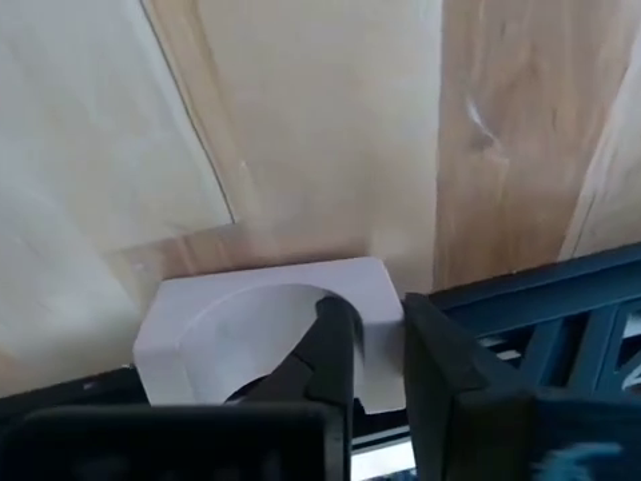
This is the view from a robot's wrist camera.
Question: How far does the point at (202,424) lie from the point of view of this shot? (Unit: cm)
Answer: 3.6 centimetres

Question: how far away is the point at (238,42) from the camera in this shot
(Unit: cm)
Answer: 8.1 centimetres

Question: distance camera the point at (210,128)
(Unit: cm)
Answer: 9.2 centimetres

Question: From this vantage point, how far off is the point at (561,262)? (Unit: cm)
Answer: 14.7 centimetres

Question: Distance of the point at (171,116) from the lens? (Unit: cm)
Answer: 8.8 centimetres

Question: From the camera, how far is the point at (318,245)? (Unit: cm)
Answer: 12.1 centimetres

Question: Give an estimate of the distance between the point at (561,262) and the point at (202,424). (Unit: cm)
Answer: 14.5 centimetres

